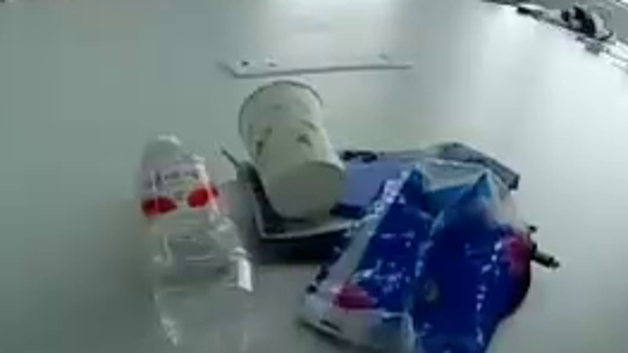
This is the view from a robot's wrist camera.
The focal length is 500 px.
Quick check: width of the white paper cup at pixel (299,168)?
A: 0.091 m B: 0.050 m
B
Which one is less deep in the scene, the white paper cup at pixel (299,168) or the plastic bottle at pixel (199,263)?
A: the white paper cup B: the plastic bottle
B
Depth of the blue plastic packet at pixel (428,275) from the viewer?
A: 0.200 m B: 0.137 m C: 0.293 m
C
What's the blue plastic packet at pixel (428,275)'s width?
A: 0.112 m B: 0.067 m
A
